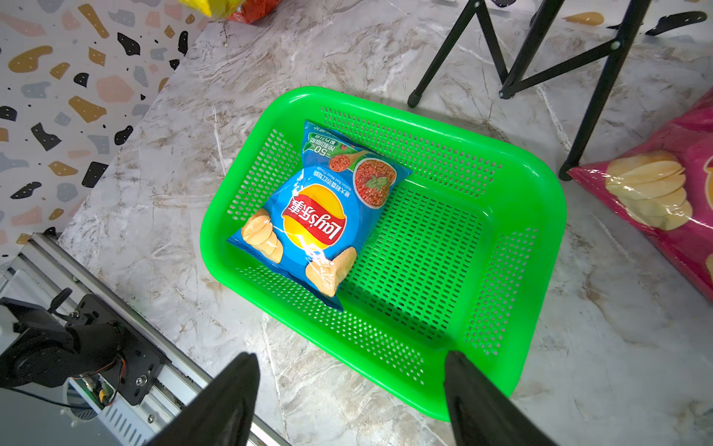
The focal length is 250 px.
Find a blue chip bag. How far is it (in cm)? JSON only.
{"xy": [305, 234], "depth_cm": 30.3}
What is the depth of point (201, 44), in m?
0.56
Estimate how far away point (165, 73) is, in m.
0.60
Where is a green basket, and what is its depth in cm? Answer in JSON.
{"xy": [444, 287], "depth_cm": 33.1}
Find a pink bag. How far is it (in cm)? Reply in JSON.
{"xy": [642, 189], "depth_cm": 27.2}
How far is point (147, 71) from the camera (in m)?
0.57
